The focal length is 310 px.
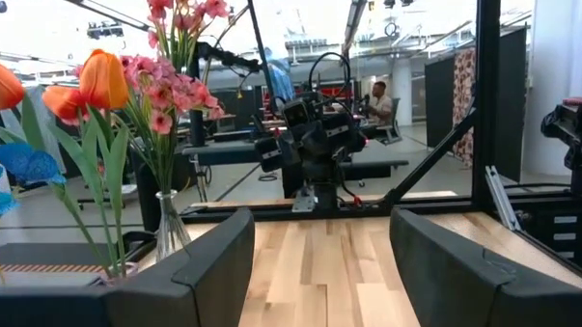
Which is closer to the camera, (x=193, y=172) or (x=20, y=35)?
(x=193, y=172)

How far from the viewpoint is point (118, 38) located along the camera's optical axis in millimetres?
4666

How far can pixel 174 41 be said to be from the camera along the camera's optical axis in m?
0.43

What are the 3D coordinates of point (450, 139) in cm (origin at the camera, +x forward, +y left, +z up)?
(70.0, -36.0, 5.4)

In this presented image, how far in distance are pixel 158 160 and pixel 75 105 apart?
0.531 feet

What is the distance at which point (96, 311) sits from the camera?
0.04 meters

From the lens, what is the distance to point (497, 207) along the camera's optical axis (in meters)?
0.65

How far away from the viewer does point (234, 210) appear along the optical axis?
81.5cm

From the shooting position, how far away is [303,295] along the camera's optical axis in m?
0.45

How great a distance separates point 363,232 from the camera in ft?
2.15

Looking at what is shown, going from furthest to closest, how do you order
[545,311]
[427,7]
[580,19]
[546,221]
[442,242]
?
[427,7] → [580,19] → [546,221] → [442,242] → [545,311]

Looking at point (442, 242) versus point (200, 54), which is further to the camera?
point (200, 54)

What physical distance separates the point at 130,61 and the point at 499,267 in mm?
453

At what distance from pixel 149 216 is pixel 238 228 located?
1687 mm

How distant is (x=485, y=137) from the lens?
68.3cm

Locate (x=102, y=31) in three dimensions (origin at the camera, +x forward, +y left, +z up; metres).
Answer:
(4.647, 2.790, 1.959)

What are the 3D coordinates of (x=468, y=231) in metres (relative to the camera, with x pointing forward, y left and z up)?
(0.614, -0.355, -0.137)

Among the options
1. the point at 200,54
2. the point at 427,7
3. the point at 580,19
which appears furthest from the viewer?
the point at 427,7

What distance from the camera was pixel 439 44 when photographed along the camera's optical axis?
15.439 feet

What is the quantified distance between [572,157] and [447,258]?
0.86m

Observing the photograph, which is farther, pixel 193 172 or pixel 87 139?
pixel 193 172

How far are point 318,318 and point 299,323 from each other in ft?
0.09

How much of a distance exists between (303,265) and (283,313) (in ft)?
0.41
